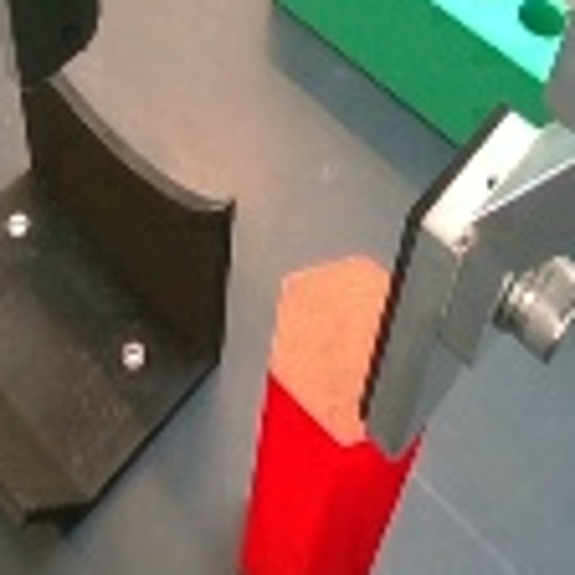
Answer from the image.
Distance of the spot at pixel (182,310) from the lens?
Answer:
It's roughly 33.2 centimeters from the lens.
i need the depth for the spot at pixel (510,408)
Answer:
Roughly 35.1 centimeters.
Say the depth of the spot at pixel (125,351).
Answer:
Depth: 32.2 centimeters.
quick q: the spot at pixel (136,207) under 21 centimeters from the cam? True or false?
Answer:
False
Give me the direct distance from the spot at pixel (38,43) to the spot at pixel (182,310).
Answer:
About 17.9 centimeters apart.
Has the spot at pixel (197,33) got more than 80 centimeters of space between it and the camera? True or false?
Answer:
False
